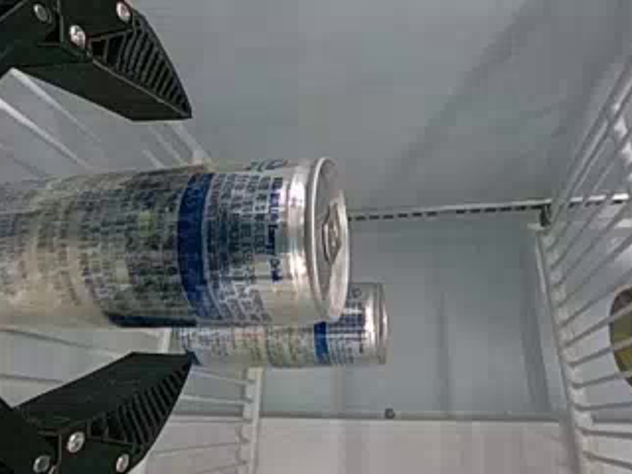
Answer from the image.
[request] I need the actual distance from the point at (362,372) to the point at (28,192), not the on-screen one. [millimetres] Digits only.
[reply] 338
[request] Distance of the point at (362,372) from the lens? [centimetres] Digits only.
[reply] 41.5
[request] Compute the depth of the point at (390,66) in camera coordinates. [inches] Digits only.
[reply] 9.8
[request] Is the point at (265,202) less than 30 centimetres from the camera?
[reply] Yes.
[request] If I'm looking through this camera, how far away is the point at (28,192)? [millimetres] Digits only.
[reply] 143
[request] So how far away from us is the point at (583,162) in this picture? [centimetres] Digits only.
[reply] 31.0
